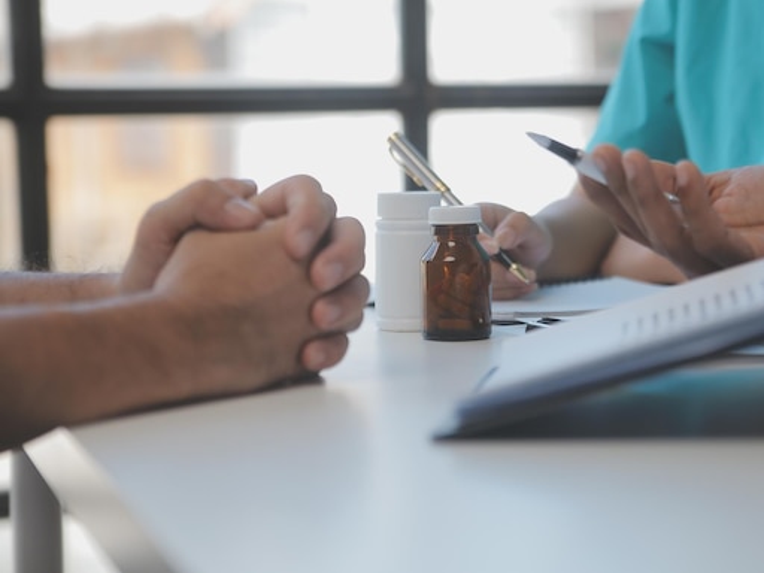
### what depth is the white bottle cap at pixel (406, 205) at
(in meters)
About 1.178m.

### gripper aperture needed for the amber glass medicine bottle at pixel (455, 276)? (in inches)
About 1.7in.

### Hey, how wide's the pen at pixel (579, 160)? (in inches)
About 0.5in.

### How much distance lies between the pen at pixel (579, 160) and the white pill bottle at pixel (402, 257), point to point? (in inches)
About 6.7in.

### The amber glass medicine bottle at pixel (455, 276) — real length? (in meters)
About 0.084m.

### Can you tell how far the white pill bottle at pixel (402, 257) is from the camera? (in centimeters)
About 118.2cm.

